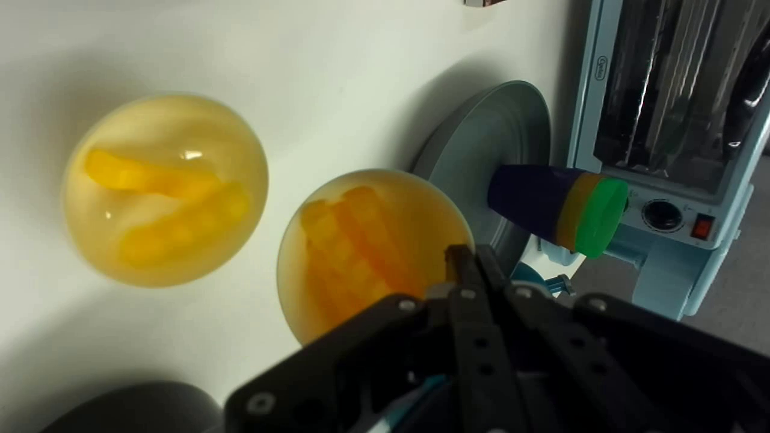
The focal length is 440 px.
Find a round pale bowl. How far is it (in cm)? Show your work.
Position in the image: (436, 219)
Opposite edges: (277, 279), (456, 207)
Size in pixels = √((456 − 277)² + (279 − 207)²) = 193 px
Real size ≈ 7.5 cm
Distance = focal length × real size / size in pixels = 440 × 7.5 / 193 = 17.1 cm
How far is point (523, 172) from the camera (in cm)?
45.0
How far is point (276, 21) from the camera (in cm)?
22.9
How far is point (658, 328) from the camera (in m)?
0.11
